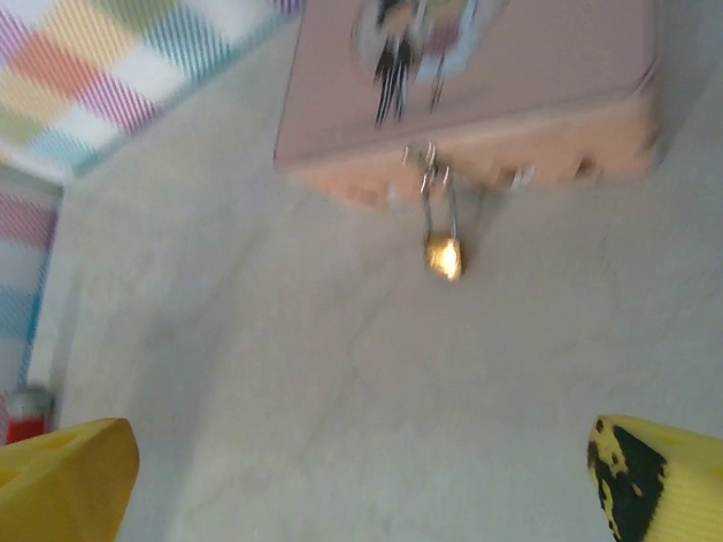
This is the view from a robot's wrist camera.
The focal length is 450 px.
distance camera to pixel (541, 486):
0.257 m
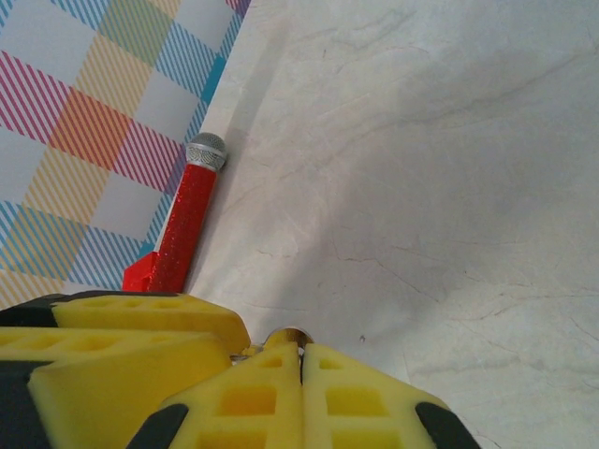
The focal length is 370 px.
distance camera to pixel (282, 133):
0.415 m
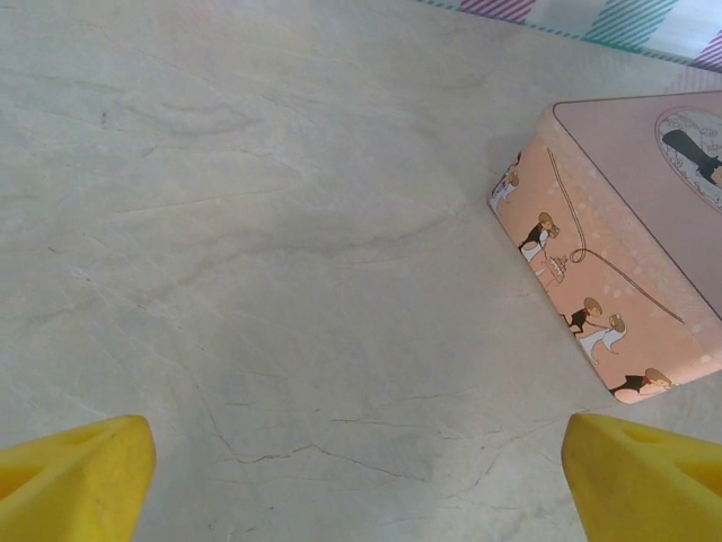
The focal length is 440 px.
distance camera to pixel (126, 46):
0.341 m
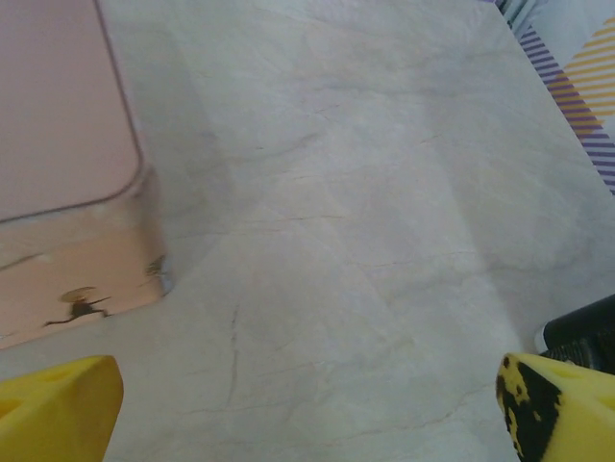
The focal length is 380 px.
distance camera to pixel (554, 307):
0.227 m
